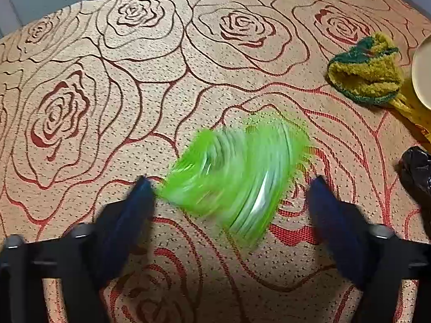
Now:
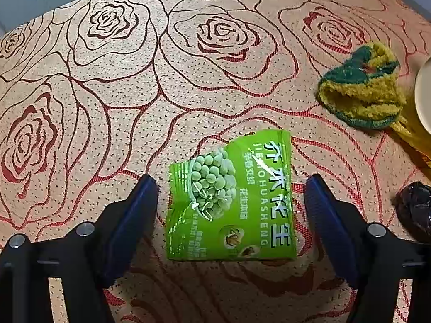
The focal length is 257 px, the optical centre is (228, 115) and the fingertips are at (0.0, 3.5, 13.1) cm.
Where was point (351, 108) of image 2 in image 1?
[355, 86]
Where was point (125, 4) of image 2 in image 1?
out of view
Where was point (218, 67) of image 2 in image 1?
[240, 51]
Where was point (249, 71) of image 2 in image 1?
[267, 55]
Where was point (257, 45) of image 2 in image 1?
[273, 35]
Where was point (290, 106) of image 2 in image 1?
[302, 85]
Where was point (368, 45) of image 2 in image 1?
[371, 36]
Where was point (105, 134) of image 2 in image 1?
[136, 104]
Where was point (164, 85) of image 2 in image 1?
[191, 65]
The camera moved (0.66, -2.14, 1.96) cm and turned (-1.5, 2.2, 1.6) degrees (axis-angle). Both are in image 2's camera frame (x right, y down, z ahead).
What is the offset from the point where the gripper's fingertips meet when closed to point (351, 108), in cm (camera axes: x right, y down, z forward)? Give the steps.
Match in image 1: (355, 86)
Lens distortion: noticeable, but triangulation still works here
Corrected for the turn = (355, 86) rotated by (1.5, -2.2, -1.6) degrees = (342, 76)
Shift in y = 76 - 108 = -32 px
Pixels from centre = 76 - 115 = -39 px
Depth = (focal length * move down - pixels from centre * move ahead) / shift = (257 * (-2.14) - (-39) * 1.96) / (-32) = (-549.98 - (-76.44)) / (-32) = -473.54 / (-32) = 14.8 cm
Right of the camera: about 7.7 cm
Down from the camera: about -0.4 cm
From the fingertips = (right, down, depth) - fingertips = (7.7, -0.4, 14.8) - (0.0, 3.5, 13.1) = (7.7, -3.9, 1.7) cm
If I closed now, would that point be between the fingertips? no
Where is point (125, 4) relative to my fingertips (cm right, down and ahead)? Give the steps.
Match in image 1: out of view, so can't triangulate
Depth by eye: about 23.9 cm
Right of the camera: about -11.1 cm
Down from the camera: about -11.8 cm
From the fingertips = (right, down, depth) - fingertips = (-11.1, -11.8, 23.9) - (0.0, 3.5, 13.1) = (-11.1, -15.3, 10.8) cm
If I closed now, would that point be between the fingertips? no
